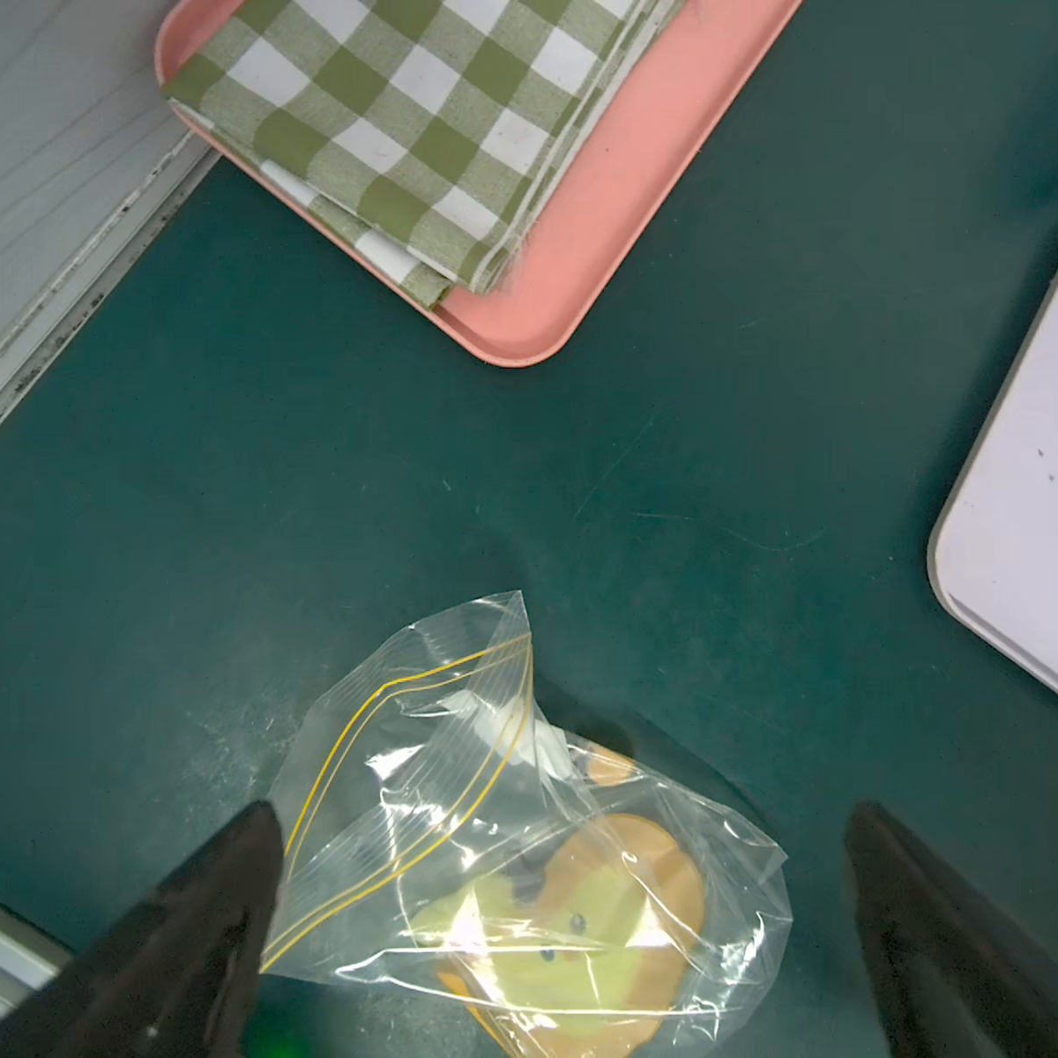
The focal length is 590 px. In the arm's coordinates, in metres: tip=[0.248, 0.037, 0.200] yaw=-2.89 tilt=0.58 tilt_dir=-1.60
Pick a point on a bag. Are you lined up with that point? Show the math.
Bag: pixel (513, 875)
Going straight down, the gripper lands at: (490, 661)
Offset right in the picture ≈ 0.012 m
Offset up in the picture ≈ -0.090 m
Picture right, in the arm's axes = (cos(yaw), sin(yaw)) = (cos(-2.89), sin(-2.89)) = (-0.969, -0.249)
Picture up, in the arm's axes = (-sin(yaw), cos(yaw)) = (0.249, -0.969)
Move = offset right × picture right + offset up × picture up = 0.012 × (-0.969, -0.249) + (-0.090) × (0.249, -0.969) = (-0.034, 0.084) m
New position = tip + move = (0.248, 0.037) + (-0.034, 0.084) = (0.214, 0.121) m
Length of the move = √((-0.034)² + 0.084²) = 0.091 m
Lined up (within 0.02 m)? 0.091 ≥ 0.02, so no
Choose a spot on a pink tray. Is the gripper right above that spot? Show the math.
Pink tray: pixel (513, 324)
Going straight down, the gripper lands at: (490, 661)
Offset right in the picture ≈ 0.010 m
Offset up in the picture ≈ 0.151 m
Picture right, in the arm's axes = (cos(yaw), sin(yaw)) = (cos(-2.89), sin(-2.89)) = (-0.969, -0.249)
Picture up, in the arm's axes = (-sin(yaw), cos(yaw)) = (0.249, -0.969)
Move = offset right × picture right + offset up × picture up = 0.010 × (-0.969, -0.249) + 0.151 × (0.249, -0.969) = (0.028, -0.149) m
New position = tip + move = (0.248, 0.037) + (0.028, -0.149) = (0.276, -0.112) m
Length of the move = √(0.028² + (-0.149)²) = 0.152 m
Lined up (within 0.02 m)? 0.152 ≥ 0.02, so no
